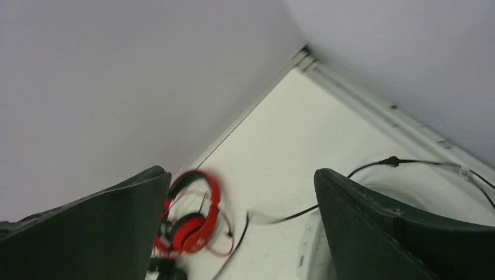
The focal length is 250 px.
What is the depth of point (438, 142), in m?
0.419
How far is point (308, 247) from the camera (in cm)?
35.2
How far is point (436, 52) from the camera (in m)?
0.286
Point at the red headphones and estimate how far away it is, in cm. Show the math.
Position in the image: (188, 236)
Opposite edges: (179, 255), (201, 171)
Apparent span = √((201 − 179)² + (255 − 171)²) = 87 px
Real span ≈ 18.9 cm
Depth = focal length × real span / apparent span = 250 × 18.9 / 87 = 54.3 cm
